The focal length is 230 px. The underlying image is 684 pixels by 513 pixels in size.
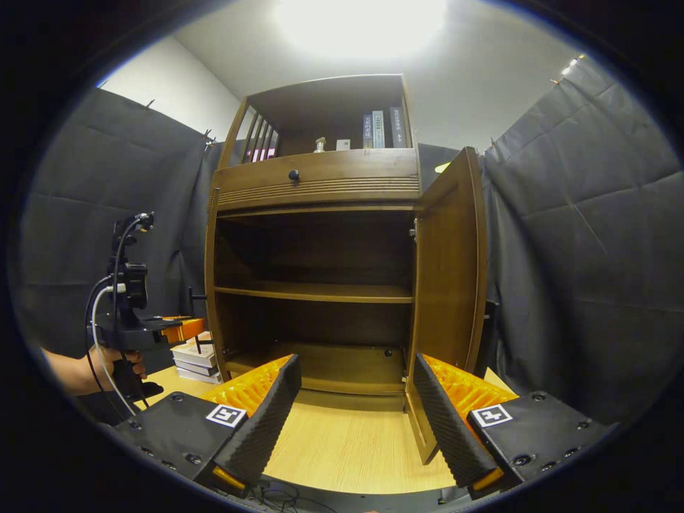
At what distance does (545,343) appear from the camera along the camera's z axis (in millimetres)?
608

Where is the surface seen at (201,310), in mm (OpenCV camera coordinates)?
(-882, 368, 1193)

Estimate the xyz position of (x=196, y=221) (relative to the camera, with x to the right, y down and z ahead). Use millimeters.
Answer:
(-872, -241, 1151)

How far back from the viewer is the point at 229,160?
0.606 m

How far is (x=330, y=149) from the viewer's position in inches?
32.54

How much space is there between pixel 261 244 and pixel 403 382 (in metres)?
0.711

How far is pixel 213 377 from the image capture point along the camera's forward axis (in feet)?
1.973

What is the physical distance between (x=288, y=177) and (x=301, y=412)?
0.719 m

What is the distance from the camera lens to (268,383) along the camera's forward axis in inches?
4.06

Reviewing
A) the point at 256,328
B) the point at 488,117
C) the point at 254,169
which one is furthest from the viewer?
the point at 488,117

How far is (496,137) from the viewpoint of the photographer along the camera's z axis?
112.3cm

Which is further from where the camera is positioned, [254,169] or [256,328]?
[256,328]

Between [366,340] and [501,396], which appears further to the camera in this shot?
[366,340]

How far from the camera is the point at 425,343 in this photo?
372mm

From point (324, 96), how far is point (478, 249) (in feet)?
2.786

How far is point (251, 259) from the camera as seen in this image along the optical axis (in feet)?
2.489

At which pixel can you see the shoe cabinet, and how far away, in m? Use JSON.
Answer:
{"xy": [318, 185], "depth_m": 0.507}

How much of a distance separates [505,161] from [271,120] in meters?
1.193
